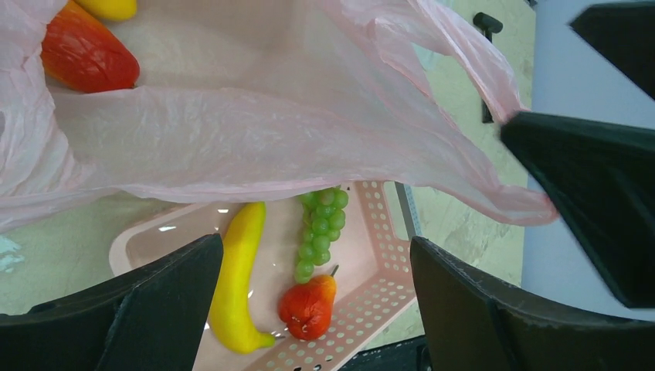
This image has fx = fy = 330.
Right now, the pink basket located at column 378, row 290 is 30.6cm from the gripper tips.
